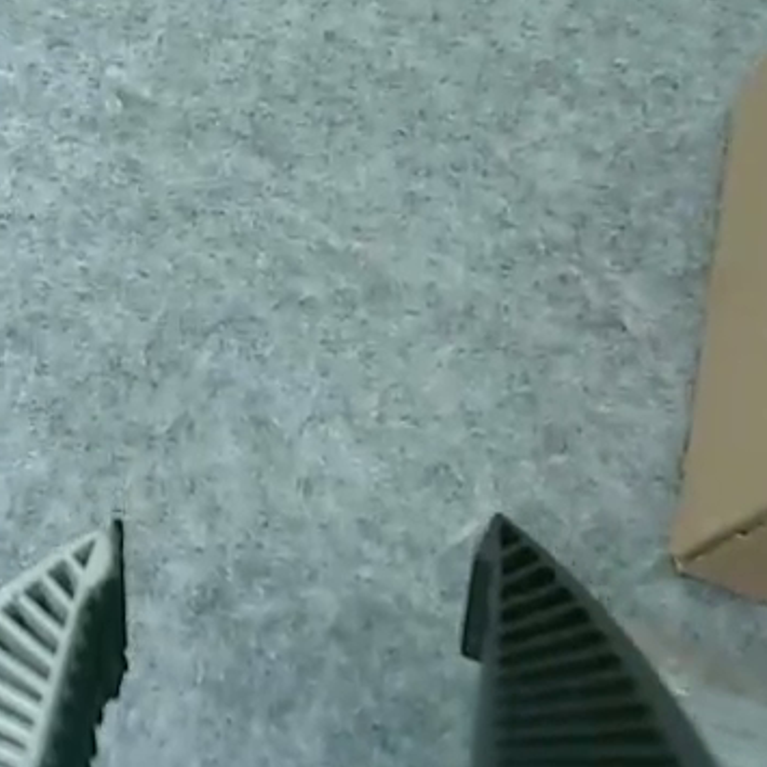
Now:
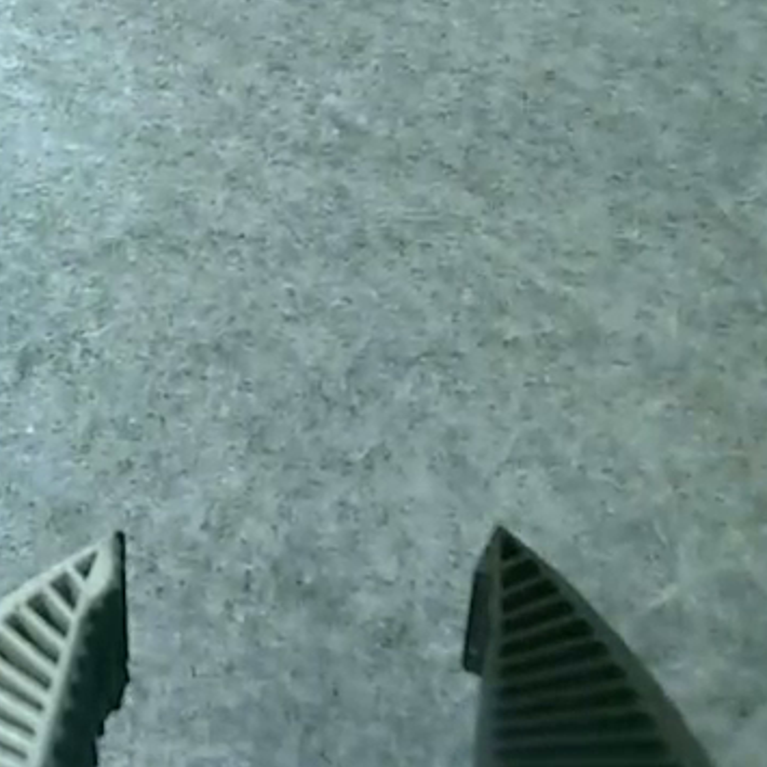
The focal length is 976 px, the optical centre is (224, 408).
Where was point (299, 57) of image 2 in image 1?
[80, 31]
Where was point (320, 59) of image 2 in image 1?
[102, 32]
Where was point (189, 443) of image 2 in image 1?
out of view
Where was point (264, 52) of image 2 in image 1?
[43, 28]
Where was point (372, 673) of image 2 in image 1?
[189, 641]
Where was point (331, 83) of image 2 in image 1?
[114, 55]
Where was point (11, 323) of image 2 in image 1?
out of view
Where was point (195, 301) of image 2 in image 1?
out of view
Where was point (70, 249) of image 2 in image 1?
out of view
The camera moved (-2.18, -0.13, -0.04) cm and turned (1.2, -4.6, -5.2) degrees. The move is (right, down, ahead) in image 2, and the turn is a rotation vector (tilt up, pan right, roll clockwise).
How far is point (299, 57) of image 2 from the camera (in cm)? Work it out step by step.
Same point in image 1: (80, 31)
Lens distortion: small
Without the rotation = (80, 31) rotated by (-1.2, 4.6, 5.2) degrees = (193, 49)
Disparity in x = 193 - 299 = -106 px
Pixels from centre = 193 - 224 = -31 px
Depth = (focal length * move right - pixels from centre * move ahead) / disparity = (976 * (-2.18) - (-31) * (-0.04)) / (-106) = (-2127.68 - 1.24) / (-106) = -2128.92 / (-106) = 20.1 cm
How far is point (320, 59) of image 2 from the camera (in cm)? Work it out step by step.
Same point in image 1: (102, 32)
Lens distortion: small
Without the rotation = (102, 32) rotated by (-1.2, 4.6, 5.2) degrees = (215, 51)
Disparity in x = 215 - 320 = -105 px
Pixels from centre = 215 - 224 = -9 px
Depth = (focal length * move right - pixels from centre * move ahead) / disparity = (976 * (-2.18) - (-9) * (-0.04)) / (-105) = (-2127.68 - 0.36) / (-105) = -2128.04 / (-105) = 20.3 cm
